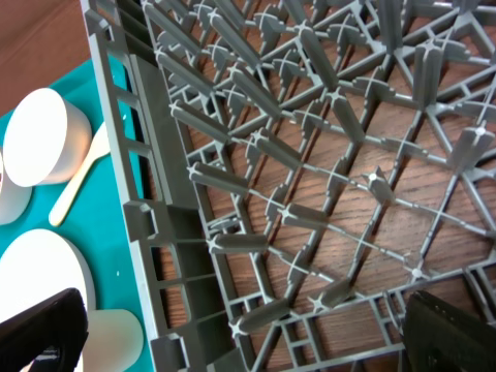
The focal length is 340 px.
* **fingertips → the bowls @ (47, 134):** 0.384 m.
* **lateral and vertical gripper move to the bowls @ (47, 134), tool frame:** Left by 0.232 m, then down by 0.038 m.
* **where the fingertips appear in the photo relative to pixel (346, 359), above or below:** Above.
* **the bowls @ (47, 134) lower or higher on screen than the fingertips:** Higher.
